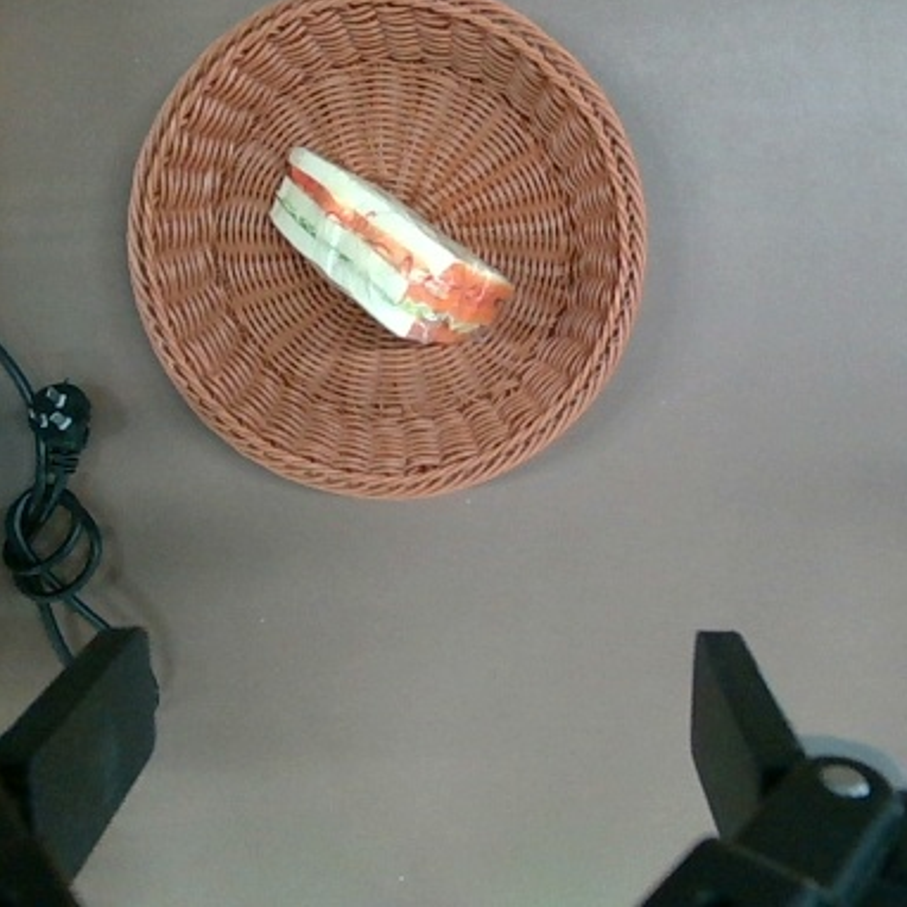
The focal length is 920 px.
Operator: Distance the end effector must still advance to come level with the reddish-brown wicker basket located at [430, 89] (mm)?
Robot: Estimated 411 mm.
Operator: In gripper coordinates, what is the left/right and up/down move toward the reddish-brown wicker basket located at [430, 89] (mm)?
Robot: It's 25 mm to the left and 141 mm up in the gripper's frame.
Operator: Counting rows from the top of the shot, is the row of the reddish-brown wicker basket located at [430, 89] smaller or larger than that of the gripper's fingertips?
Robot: The row number is smaller for the reddish-brown wicker basket located at [430, 89].
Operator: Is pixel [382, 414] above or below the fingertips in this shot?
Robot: In the shot, pixel [382, 414] is above the fingertips.
